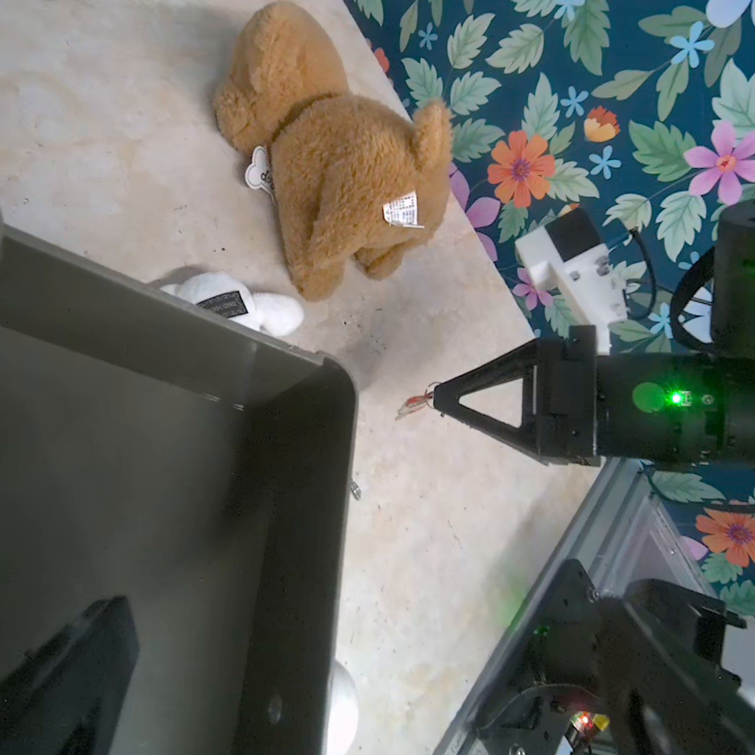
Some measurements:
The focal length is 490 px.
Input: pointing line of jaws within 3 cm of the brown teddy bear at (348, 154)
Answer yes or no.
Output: no
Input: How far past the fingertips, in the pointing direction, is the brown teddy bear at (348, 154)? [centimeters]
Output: 32.2 cm
